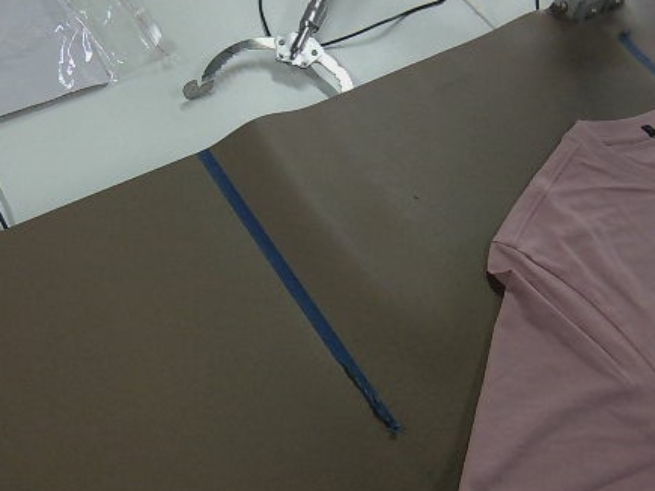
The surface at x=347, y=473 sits 417 mm from the camera.
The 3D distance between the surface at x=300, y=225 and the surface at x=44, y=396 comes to 206 mm.
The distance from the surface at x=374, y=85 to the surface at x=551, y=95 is 153 mm.
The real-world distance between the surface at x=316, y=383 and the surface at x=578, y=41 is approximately 413 mm.
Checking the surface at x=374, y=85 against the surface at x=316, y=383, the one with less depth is the surface at x=316, y=383.
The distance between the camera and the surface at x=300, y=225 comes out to 507 mm.
